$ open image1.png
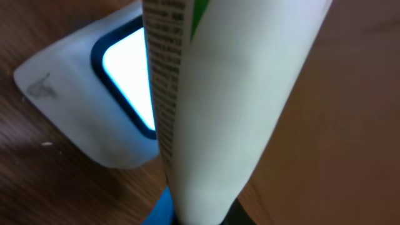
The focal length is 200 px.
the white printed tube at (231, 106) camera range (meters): 0.052
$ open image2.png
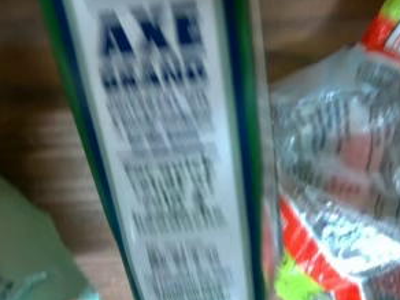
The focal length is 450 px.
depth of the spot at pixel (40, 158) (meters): 0.128
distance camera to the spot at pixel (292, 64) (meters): 0.113
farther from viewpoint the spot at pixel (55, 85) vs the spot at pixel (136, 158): spot at pixel (55, 85)
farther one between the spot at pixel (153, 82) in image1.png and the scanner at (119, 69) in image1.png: scanner at (119, 69) in image1.png
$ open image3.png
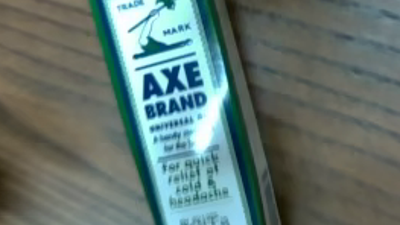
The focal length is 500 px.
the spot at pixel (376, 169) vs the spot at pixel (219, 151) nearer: spot at pixel (219, 151)
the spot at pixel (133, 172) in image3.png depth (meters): 0.160
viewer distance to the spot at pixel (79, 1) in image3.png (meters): 0.154
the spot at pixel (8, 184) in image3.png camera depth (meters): 0.169
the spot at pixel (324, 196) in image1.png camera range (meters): 0.295
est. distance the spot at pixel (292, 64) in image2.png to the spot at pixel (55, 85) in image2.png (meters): 0.060
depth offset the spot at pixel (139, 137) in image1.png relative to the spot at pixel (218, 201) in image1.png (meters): 0.064
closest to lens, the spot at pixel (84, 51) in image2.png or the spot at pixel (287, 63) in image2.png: spot at pixel (84, 51) in image2.png
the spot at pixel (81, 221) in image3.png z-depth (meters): 0.167
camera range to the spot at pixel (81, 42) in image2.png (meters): 0.067
